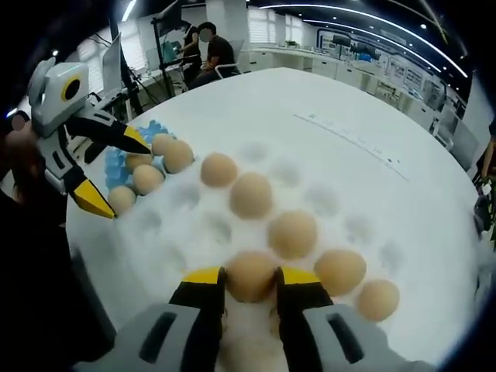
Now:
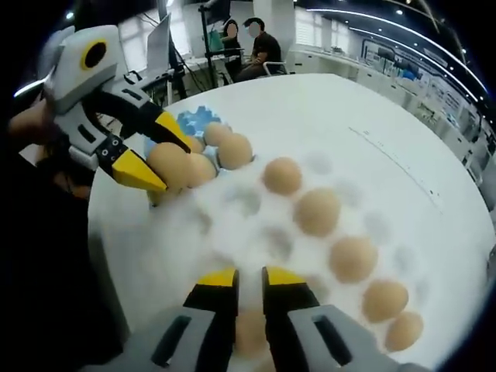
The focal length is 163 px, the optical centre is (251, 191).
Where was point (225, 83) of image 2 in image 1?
[182, 91]
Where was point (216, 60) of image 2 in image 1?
[170, 70]
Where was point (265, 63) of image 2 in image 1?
[216, 67]
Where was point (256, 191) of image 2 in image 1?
[197, 187]
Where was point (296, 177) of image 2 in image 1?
[230, 168]
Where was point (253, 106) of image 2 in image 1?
[200, 112]
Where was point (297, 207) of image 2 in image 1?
[232, 195]
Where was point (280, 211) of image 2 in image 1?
[218, 202]
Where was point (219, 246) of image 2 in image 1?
[169, 240]
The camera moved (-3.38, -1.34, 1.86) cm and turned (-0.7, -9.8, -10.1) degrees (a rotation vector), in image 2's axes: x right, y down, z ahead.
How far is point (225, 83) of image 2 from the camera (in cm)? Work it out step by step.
Same point in image 1: (182, 91)
Lens distortion: too large to triangulate
Depth by eye ≈ 176.2 cm
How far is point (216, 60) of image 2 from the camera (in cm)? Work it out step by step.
Same point in image 1: (170, 70)
Lens distortion: too large to triangulate
Depth by eye ≈ 140.8 cm
